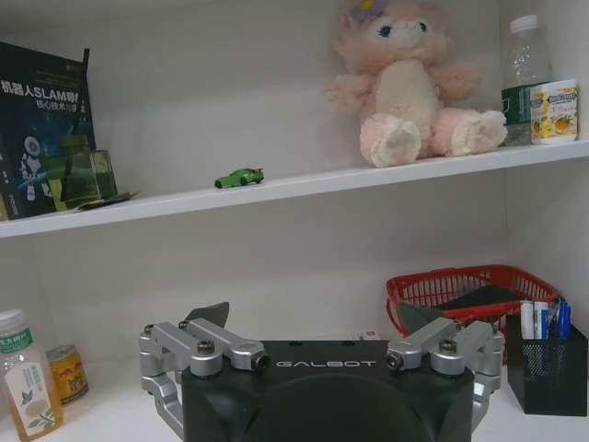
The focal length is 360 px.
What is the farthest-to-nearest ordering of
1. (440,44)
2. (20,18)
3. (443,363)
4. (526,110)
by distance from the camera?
(20,18) > (440,44) > (526,110) > (443,363)

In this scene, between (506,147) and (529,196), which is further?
(529,196)

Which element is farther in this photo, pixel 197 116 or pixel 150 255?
pixel 150 255

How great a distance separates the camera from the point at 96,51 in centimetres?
66.7

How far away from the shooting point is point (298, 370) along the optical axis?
13.3 cm

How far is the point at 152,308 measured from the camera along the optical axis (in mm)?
765

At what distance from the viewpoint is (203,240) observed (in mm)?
732

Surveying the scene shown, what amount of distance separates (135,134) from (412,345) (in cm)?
69.8

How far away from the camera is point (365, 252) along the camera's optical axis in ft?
2.377

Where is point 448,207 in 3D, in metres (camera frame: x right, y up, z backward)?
(0.297, 0.035, -0.701)

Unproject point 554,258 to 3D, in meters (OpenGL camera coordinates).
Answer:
(0.412, -0.052, -0.571)

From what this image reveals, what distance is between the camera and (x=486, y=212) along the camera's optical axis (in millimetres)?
702

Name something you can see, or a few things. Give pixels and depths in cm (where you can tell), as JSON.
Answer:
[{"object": "short yellow tin", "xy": [66, 370], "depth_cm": 64.3}, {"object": "red woven plastic basket", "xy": [464, 287], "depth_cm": 71.9}, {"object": "tiny green toy car", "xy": [240, 179], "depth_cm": 53.6}, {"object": "black mesh pen holder", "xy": [547, 368]}, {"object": "fuzzy pink plush bear", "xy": [404, 87], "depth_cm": 54.8}, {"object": "green cap", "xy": [16, 341], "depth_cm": 55.8}]

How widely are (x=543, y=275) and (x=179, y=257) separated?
67.0 cm

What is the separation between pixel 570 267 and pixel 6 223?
812 millimetres

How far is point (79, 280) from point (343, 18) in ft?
2.380

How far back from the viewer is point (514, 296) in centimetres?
64.8

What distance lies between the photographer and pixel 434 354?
0.440ft
